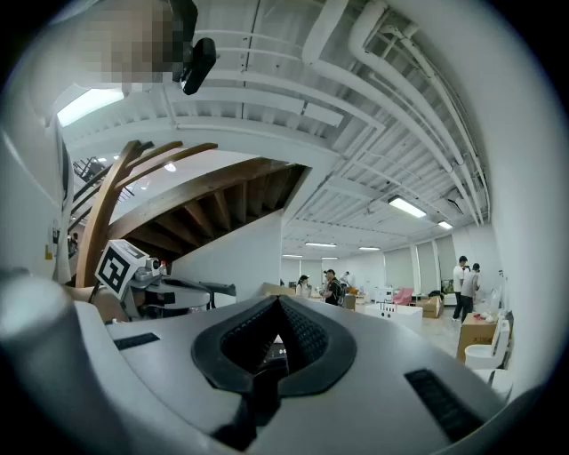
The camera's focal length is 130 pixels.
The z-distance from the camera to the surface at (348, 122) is 83 centimetres.
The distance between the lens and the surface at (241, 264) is 208 centimetres.
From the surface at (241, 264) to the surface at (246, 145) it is 171 centimetres.
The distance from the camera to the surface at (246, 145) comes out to 106 centimetres.
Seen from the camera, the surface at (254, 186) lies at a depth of 146 centimetres.
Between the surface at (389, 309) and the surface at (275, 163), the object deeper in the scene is the surface at (389, 309).
